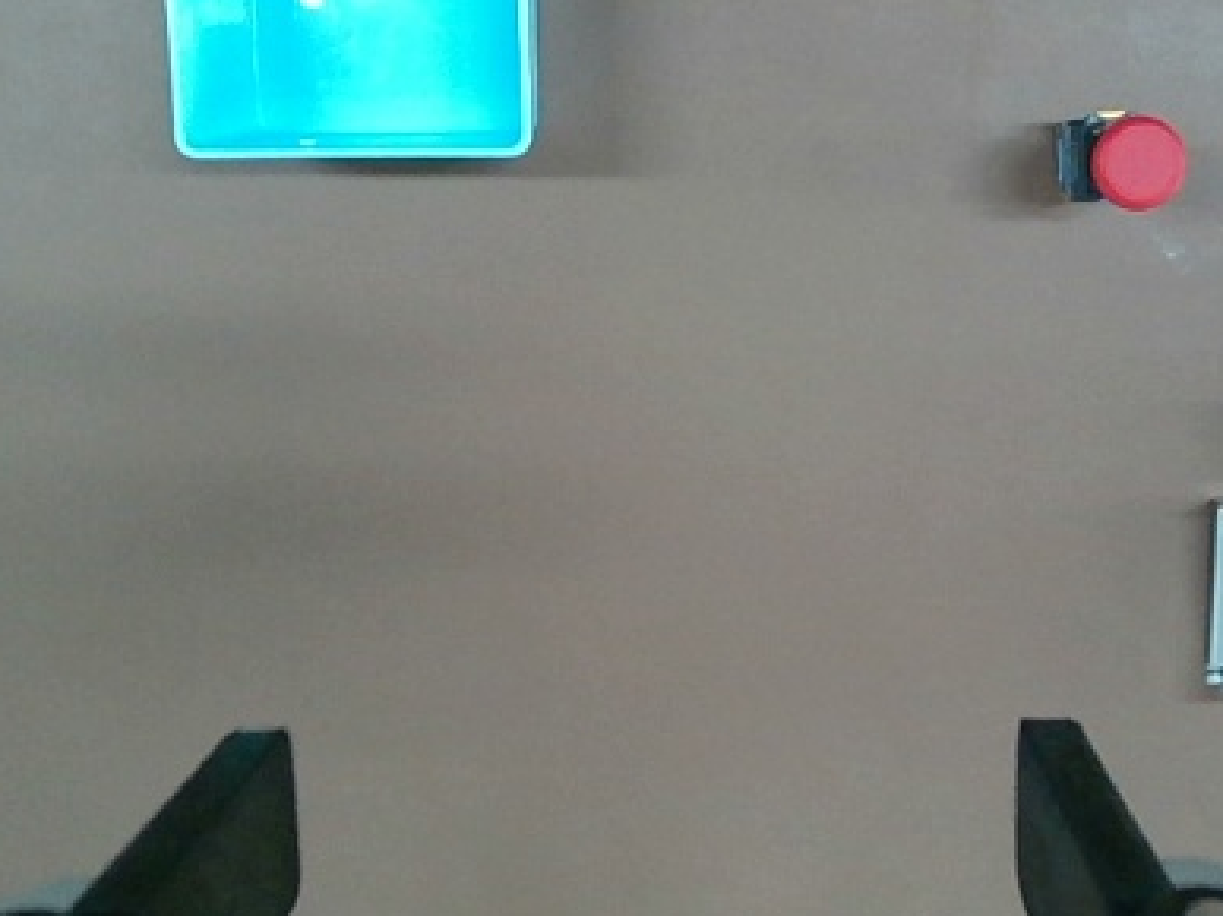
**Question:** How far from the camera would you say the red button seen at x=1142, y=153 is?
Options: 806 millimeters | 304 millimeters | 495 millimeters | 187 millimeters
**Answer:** 495 millimeters

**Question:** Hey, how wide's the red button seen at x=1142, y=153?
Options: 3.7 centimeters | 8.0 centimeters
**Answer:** 3.7 centimeters

